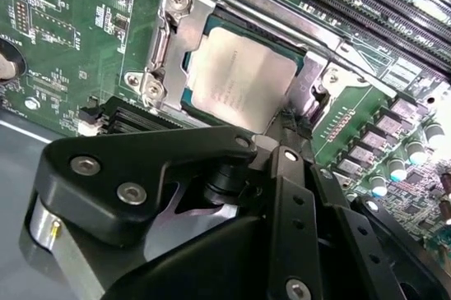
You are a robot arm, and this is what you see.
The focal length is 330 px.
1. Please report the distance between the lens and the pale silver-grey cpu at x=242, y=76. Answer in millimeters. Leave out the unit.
141
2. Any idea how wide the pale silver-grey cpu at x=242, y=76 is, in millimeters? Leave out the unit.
42
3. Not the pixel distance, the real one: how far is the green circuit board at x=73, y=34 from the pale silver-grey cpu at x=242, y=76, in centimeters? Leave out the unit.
8.2
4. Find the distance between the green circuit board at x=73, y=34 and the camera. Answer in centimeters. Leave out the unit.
15.0
